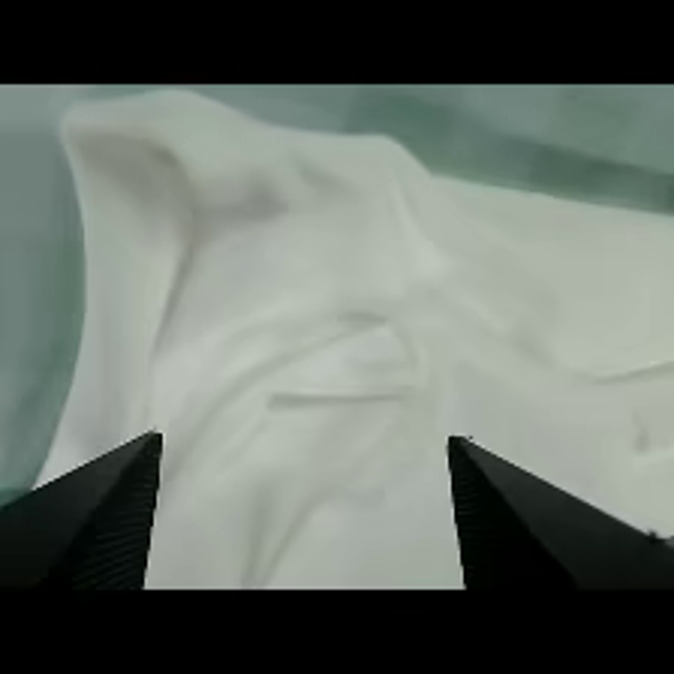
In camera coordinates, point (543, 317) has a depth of 30 centimeters.
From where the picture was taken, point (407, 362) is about 28 centimeters away.
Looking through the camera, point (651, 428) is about 38 centimeters away.
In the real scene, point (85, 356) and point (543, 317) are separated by 19 centimeters, point to point.
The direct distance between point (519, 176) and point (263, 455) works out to 14 centimeters.
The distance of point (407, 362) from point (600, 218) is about 10 centimeters.
